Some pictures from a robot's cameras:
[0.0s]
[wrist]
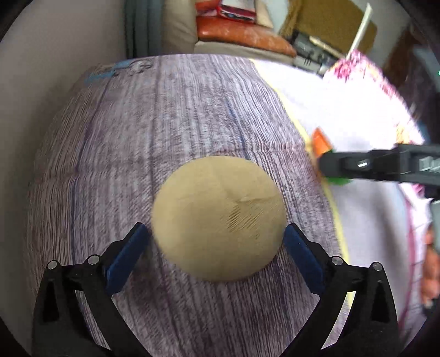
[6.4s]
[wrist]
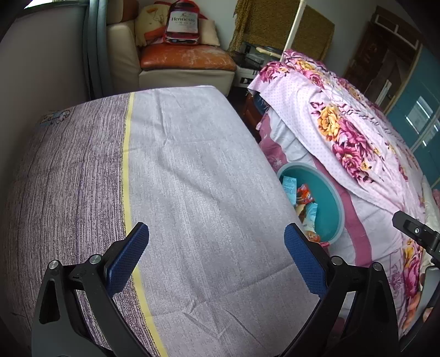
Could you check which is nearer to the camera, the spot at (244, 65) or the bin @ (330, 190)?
bin @ (330, 190)
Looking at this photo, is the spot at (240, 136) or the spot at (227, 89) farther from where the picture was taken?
spot at (227, 89)
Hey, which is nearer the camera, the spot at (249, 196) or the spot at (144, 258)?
spot at (144, 258)
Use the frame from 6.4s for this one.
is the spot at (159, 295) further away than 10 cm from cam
Yes
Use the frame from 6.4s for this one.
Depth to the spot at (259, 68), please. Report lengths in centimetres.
132.0
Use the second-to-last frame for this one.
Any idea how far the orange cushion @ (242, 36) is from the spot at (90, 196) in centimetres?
101.6
